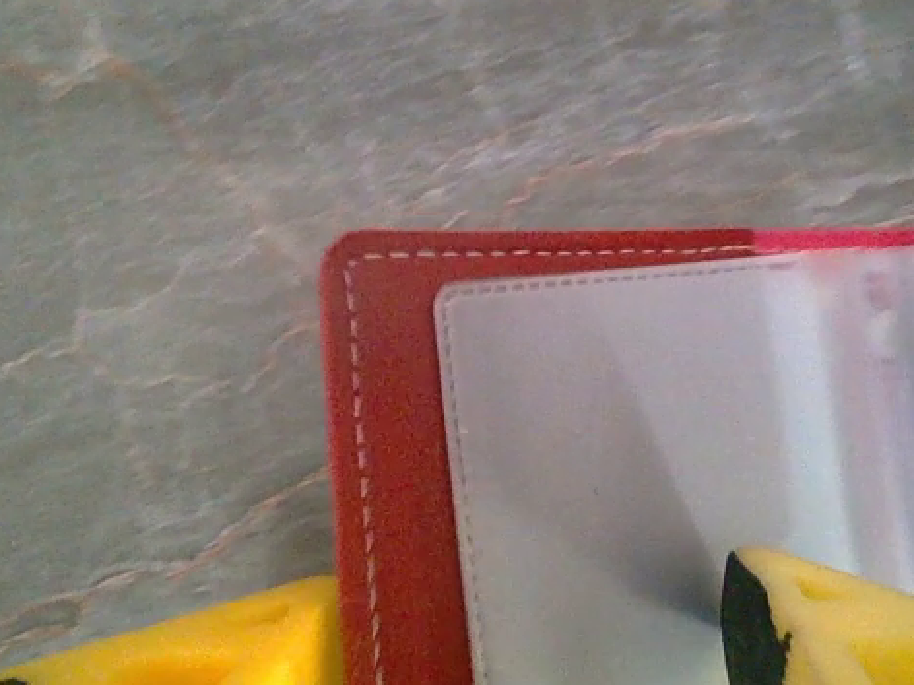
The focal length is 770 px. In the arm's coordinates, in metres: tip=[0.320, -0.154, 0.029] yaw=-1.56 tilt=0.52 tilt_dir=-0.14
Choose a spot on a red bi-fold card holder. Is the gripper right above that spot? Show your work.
Red bi-fold card holder: pixel (396, 555)
Spot straight below the gripper: (536, 587)
Offset right in the picture ≈ -0.017 m
Offset up in the picture ≈ 0.004 m
Picture right, in the arm's axes = (cos(yaw), sin(yaw)) = (cos(-1.56), sin(-1.56)) = (0.011, -1.000)
Picture up, in the arm's axes = (-sin(yaw), cos(yaw)) = (1.000, 0.011)
Move = offset right × picture right + offset up × picture up = -0.017 × (0.011, -1.000) + 0.004 × (1.000, 0.011) = (0.004, 0.017) m
New position = tip + move = (0.320, -0.154) + (0.004, 0.017) = (0.324, -0.137) m
Distance to move = √(0.004² + 0.017²) = 0.017 m
Lined up (within 0.02 m)? 0.017 < 0.02, so yes
